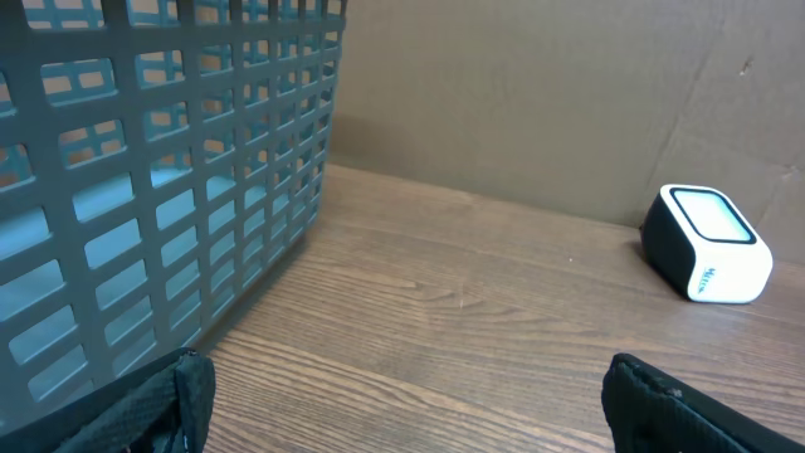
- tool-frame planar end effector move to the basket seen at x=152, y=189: left 12cm, up 1cm
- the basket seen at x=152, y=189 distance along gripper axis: 11cm
